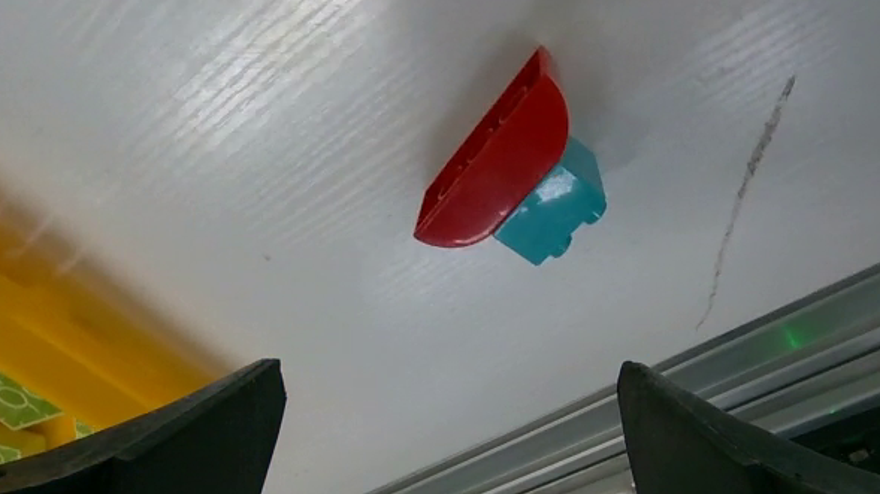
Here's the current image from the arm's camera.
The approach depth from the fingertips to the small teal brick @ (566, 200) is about 2.1 in.
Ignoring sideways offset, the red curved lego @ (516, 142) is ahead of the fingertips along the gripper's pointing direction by 2.3 in.
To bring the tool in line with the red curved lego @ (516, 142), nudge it right.
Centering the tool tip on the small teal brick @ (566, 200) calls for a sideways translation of 1.3 in right.
